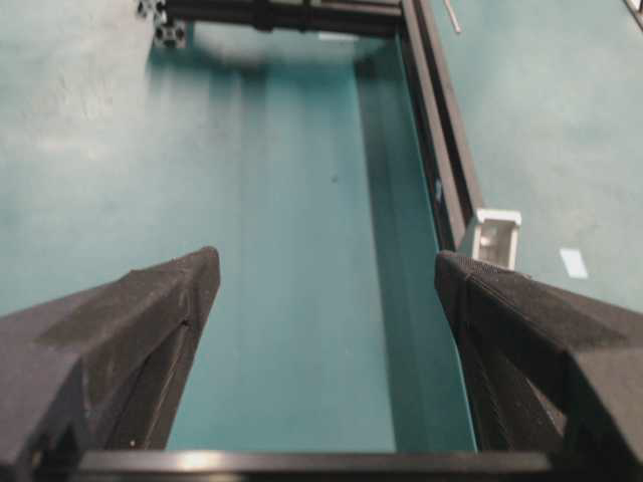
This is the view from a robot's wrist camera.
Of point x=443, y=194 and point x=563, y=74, point x=563, y=74 is lower.
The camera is 25 cm above the table.
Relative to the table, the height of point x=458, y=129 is 3 cm.
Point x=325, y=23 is 2 cm above the table.
